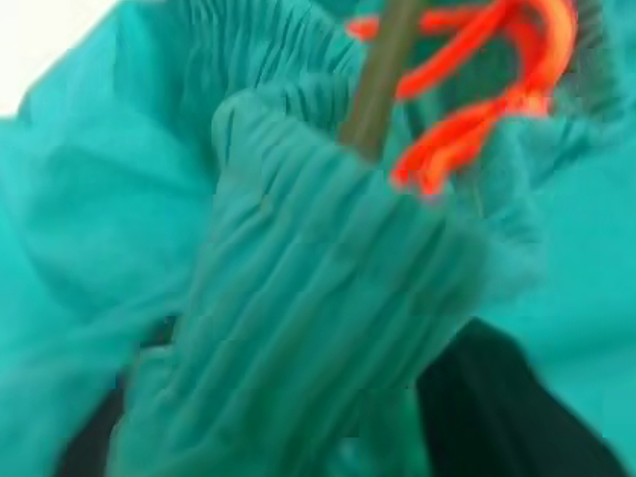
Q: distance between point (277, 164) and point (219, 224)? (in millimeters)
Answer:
approx. 10 mm
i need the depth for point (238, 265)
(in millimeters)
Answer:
approx. 62 mm
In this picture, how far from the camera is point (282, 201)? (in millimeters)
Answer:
approx. 61 mm
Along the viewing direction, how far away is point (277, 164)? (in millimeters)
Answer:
approx. 62 mm
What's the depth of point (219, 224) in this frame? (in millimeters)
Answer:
approx. 66 mm
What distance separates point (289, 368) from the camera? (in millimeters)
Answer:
approx. 61 mm
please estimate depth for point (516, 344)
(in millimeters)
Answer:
approx. 78 mm
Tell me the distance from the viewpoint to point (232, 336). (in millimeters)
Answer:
approx. 61 mm
